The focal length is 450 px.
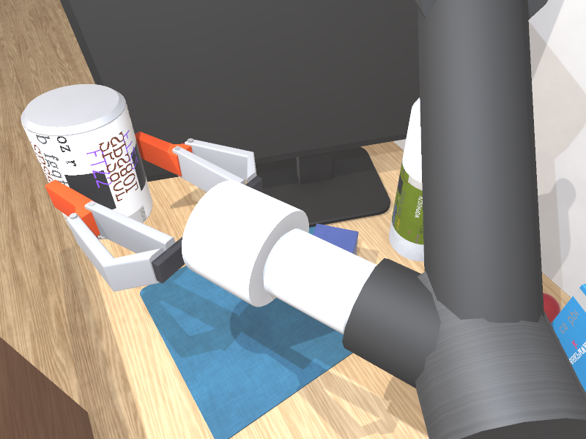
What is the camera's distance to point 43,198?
207.3 cm

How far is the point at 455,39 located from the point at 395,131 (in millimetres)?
482

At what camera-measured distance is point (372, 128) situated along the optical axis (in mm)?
697

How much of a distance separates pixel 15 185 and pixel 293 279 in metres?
2.301

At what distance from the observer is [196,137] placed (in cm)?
64.7

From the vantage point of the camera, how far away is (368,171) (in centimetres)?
78.5

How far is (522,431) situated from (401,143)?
0.966m

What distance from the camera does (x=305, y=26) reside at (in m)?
0.556

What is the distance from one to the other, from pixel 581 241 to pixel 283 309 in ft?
1.703

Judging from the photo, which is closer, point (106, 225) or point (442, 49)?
point (442, 49)

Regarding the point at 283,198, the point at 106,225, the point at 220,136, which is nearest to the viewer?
the point at 106,225

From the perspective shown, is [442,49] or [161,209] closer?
[442,49]

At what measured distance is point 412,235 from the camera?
635 mm

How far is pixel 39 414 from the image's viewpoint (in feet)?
3.483

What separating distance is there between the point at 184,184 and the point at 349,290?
0.605m

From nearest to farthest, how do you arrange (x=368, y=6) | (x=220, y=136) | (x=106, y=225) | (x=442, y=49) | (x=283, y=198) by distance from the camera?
(x=442, y=49) → (x=106, y=225) → (x=368, y=6) → (x=220, y=136) → (x=283, y=198)

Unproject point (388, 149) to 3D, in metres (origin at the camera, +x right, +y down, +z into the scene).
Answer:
(0.178, -0.131, 0.840)

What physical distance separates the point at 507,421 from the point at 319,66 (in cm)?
50.6

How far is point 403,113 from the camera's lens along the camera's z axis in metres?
0.688

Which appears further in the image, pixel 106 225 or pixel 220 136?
pixel 220 136

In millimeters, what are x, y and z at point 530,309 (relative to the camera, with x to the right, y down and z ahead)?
(116, 44, 220)

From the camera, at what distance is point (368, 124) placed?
2.262 ft

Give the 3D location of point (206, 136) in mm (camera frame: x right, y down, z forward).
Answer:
(-125, -120, 648)
